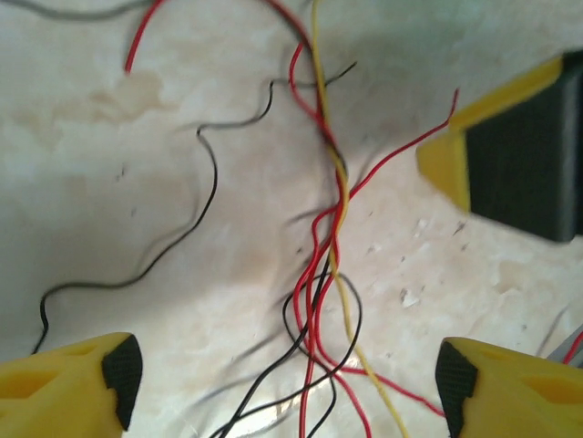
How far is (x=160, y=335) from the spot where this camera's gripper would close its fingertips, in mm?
111

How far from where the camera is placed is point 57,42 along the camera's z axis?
188mm

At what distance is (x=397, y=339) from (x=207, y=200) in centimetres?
15.4

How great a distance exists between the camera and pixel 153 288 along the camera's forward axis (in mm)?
184

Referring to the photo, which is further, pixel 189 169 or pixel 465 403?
pixel 189 169

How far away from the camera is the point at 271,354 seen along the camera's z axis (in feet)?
0.664

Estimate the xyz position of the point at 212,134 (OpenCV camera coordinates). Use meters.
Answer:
(-0.043, -0.052, 0.214)

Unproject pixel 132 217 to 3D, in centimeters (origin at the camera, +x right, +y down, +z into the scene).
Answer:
(-8.0, -0.2, 18.7)

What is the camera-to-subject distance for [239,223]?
210mm

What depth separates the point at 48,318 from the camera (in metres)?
0.164

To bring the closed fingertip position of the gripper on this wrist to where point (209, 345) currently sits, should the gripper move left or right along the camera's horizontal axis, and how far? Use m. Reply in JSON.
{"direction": "left", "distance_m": 0.041}

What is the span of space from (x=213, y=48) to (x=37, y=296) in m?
0.170

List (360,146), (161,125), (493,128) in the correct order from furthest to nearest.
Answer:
1. (360,146)
2. (161,125)
3. (493,128)

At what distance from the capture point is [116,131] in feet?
0.629

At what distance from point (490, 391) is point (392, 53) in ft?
0.917

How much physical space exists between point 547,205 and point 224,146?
6.39 inches

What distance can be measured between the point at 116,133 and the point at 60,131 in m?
0.026

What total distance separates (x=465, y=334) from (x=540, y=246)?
0.125 m

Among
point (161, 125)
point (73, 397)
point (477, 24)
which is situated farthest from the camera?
point (477, 24)

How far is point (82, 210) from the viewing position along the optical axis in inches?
7.01

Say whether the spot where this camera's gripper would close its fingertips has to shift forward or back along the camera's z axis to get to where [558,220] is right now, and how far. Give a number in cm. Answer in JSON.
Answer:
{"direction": "forward", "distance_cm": 3.5}

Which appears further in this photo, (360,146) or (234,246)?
(360,146)

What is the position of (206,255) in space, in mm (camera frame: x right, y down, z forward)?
(-44, 19, 199)

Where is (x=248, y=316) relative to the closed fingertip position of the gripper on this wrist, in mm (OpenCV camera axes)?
(-22, 19, 108)

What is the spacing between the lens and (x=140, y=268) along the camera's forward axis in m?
0.184

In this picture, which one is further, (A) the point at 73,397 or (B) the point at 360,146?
(B) the point at 360,146

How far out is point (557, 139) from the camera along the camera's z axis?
11.9 cm
